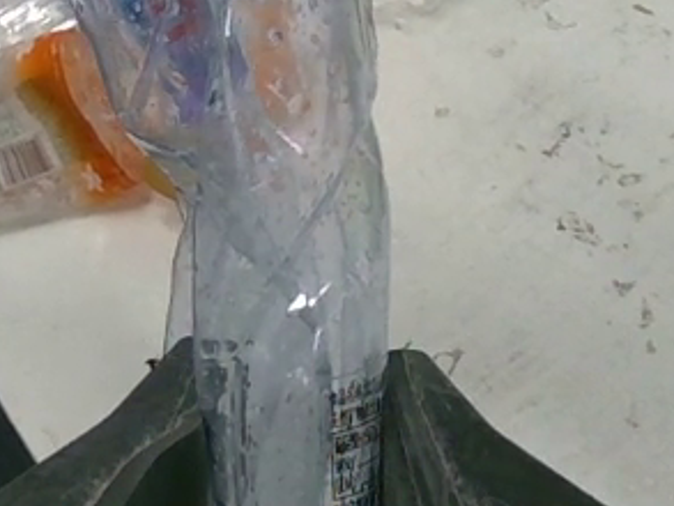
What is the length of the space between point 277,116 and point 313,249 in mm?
16

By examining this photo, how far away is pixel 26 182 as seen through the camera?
1.617ft

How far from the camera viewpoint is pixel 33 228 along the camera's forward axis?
50.7 centimetres

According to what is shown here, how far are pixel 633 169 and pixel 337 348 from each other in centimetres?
32.8

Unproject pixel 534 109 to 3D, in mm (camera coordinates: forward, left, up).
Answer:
(458, -90, 66)

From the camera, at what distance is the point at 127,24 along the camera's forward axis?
4.43 inches

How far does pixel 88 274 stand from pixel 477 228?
0.185 m

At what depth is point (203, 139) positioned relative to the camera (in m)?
0.112

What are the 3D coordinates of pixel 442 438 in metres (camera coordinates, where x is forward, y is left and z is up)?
(0.102, -0.011, -0.019)

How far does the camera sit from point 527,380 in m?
0.367

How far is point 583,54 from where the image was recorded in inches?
18.62

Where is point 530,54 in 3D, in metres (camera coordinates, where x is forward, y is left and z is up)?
(0.482, -0.093, 0.096)

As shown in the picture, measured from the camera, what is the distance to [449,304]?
1.311 feet

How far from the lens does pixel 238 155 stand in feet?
0.365

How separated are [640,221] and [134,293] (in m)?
0.223

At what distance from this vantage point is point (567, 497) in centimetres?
8.8

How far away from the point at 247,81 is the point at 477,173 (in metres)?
0.341
